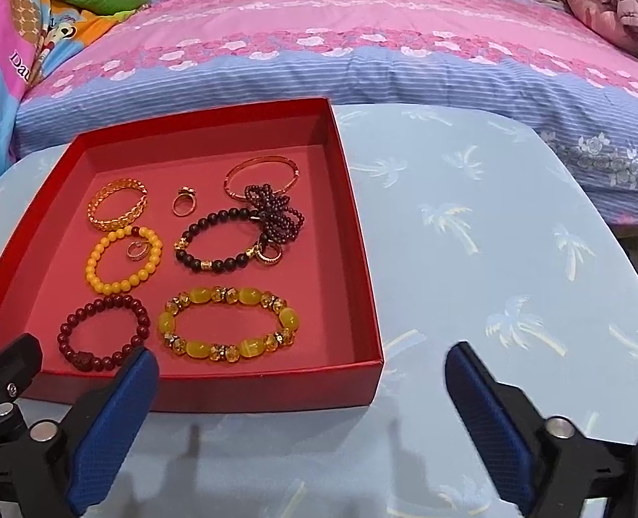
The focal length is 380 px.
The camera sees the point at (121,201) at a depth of 298 millimeters.
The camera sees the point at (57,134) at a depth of 421 millimeters.
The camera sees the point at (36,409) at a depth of 176 millimeters.
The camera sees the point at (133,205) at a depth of 294 millimeters.
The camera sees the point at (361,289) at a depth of 189 millimeters.
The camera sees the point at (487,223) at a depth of 263 millimeters.
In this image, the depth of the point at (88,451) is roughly 66 millimeters.
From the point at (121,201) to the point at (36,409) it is 190 millimeters.
